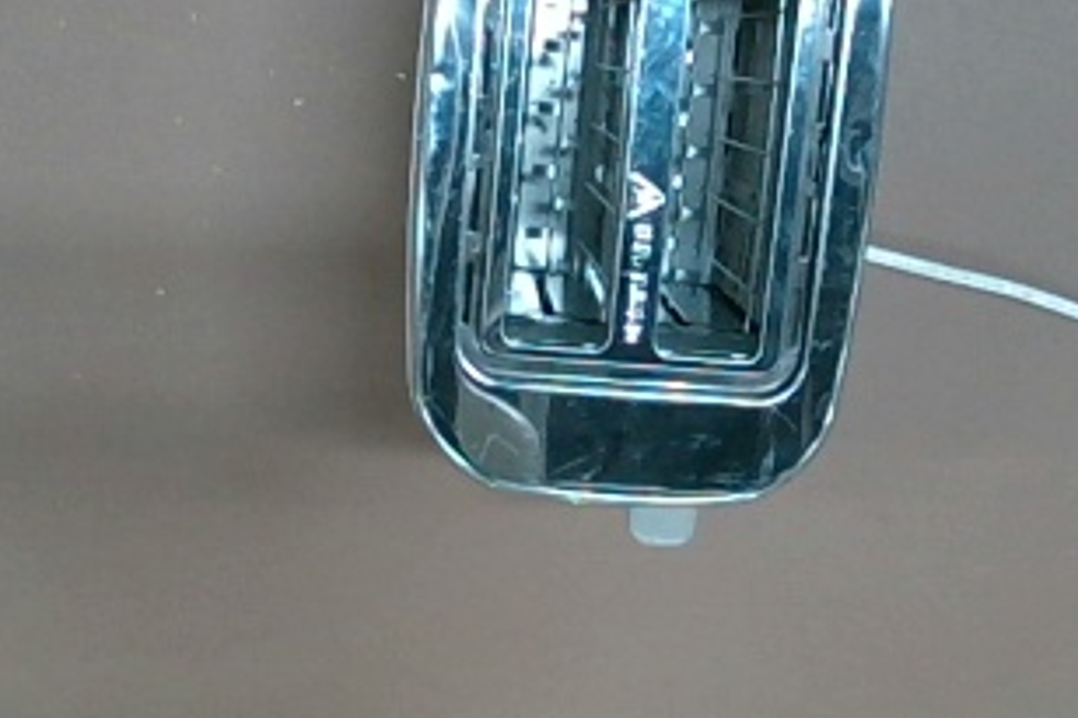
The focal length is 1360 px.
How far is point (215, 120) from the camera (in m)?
0.62
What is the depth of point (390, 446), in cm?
65.1
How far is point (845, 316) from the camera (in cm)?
46.4
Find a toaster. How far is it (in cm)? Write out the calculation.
Position in the image: (656, 225)
Opposite edges: (423, 117), (876, 149)
Apparent size = √((876 - 423)² + (149 - 117)²) = 454 px
Real size ≈ 15.2 cm
Distance = focal length · real size / apparent size = 1360 · 15.2 / 454 = 45.5 cm
